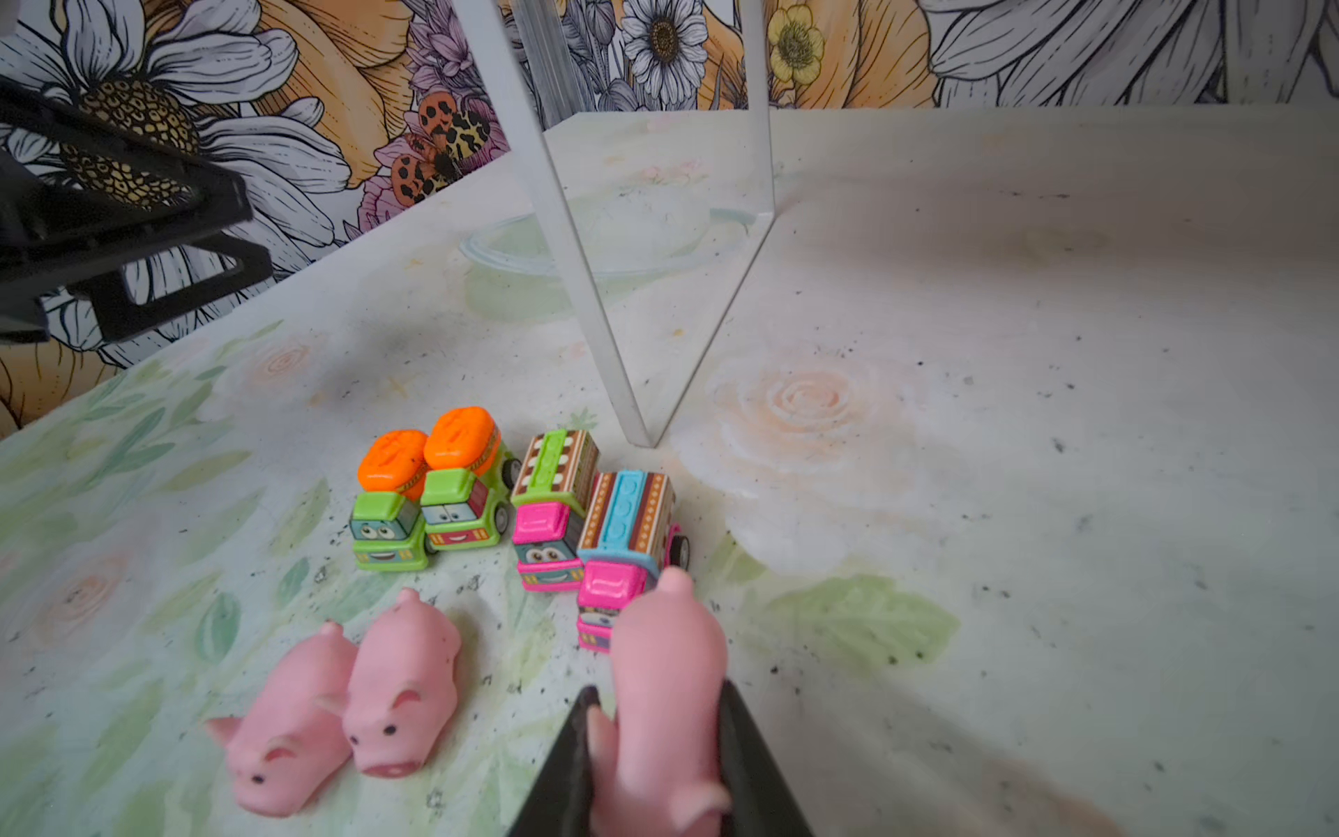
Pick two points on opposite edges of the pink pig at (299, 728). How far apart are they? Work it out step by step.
Real size ≈ 3.4 cm
Opposite edges: (264, 686), (335, 770)
Size in pixels = sqrt((335 - 264)^2 + (770 - 686)^2) = 110 px
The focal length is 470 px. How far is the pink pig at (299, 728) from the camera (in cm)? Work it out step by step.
Depth = focal length * real size / size in pixels = 470 * 3.4 / 110 = 14.5 cm
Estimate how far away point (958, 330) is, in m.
0.21
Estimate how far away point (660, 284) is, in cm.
29.9
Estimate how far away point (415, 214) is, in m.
0.51
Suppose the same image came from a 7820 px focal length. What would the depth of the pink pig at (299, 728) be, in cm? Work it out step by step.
Depth = focal length * real size / size in pixels = 7820 * 3.4 / 110 = 241.7 cm
